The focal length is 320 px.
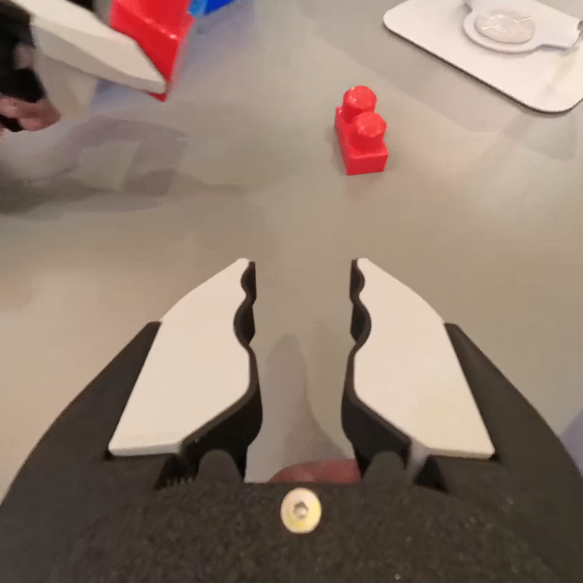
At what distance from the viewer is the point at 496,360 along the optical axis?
19.8 centimetres

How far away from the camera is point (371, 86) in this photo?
0.315 meters

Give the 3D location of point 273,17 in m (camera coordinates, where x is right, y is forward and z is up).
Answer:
(-0.019, 0.374, 0.321)

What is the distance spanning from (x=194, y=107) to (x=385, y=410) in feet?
1.093

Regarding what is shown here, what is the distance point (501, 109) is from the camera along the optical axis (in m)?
0.293

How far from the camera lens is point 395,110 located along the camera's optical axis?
0.978 feet

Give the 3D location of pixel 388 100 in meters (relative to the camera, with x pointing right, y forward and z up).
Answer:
(0.095, 0.304, 0.184)

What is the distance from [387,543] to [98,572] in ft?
0.129

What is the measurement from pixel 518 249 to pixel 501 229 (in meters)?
0.020

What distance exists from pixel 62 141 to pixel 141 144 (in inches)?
2.81

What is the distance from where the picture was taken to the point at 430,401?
69mm

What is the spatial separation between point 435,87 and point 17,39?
1.061ft

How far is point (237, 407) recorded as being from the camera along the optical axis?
0.070 m

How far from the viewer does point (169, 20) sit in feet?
0.537

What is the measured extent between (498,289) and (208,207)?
0.222 meters

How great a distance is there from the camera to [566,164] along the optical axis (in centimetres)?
26.1

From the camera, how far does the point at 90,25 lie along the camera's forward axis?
159 millimetres

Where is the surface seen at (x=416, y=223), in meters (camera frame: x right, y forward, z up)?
(0.097, 0.243, 0.052)
